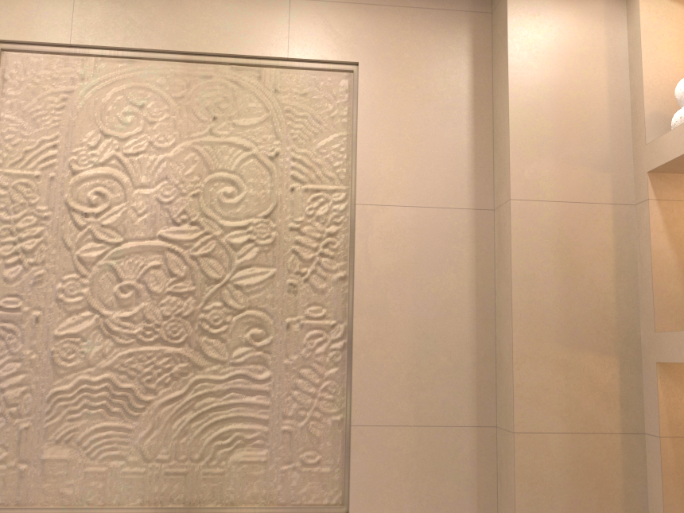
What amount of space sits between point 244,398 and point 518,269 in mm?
855

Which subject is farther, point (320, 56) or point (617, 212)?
point (320, 56)

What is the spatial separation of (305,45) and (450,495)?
139 cm

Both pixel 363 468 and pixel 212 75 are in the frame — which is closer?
pixel 363 468

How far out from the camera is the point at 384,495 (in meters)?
1.99

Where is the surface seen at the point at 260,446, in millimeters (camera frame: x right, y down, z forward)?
(-229, 535, 2007)

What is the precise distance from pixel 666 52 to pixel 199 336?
1575 mm

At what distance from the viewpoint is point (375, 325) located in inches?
80.7

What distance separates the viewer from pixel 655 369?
1874 mm

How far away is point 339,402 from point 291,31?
112cm

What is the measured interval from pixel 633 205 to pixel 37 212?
1711mm

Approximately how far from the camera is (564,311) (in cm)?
195

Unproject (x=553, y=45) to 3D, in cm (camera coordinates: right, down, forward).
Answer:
(63, -62, 205)

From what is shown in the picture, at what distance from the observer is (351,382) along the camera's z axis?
2.02 meters

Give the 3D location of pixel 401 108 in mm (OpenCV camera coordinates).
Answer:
(182, -453, 2146)

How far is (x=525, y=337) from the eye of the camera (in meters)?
1.93

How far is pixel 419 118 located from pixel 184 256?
2.69ft

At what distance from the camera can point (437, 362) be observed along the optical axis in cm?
205

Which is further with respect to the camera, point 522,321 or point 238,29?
point 238,29

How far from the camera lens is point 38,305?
6.59 ft

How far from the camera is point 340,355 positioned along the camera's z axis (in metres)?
2.06
